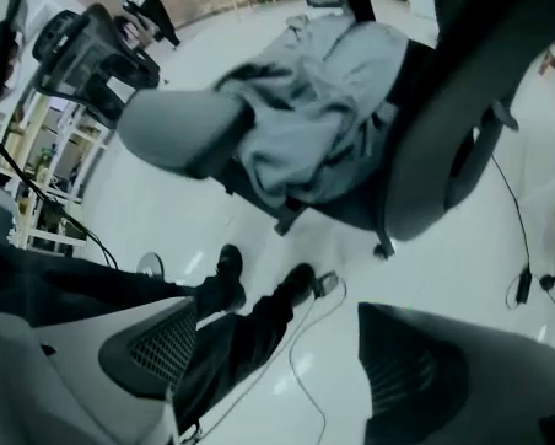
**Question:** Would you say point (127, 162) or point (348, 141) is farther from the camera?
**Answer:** Point (127, 162) is further.

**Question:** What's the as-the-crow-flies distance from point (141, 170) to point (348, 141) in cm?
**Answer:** 166.8 centimetres or so.

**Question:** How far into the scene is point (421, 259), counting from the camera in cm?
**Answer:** Roughly 56.5 centimetres.

